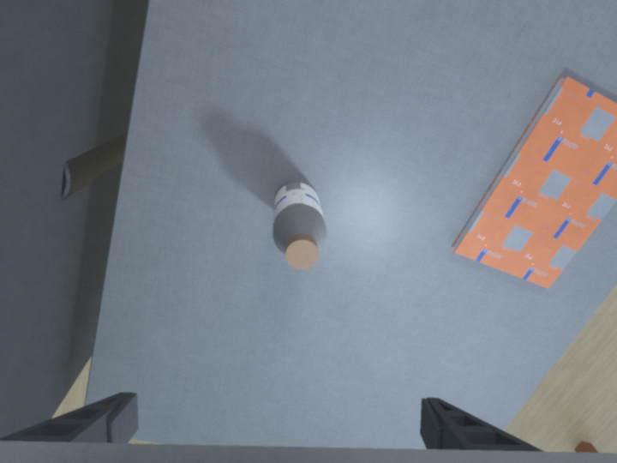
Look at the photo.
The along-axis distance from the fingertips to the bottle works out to 0.245 m.
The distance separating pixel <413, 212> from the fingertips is 0.407 m.
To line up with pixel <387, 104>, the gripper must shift right.
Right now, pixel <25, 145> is 0.351 m from the gripper tips.
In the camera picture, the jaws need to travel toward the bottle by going up.
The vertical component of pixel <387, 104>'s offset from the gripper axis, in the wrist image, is 0.164 m up.
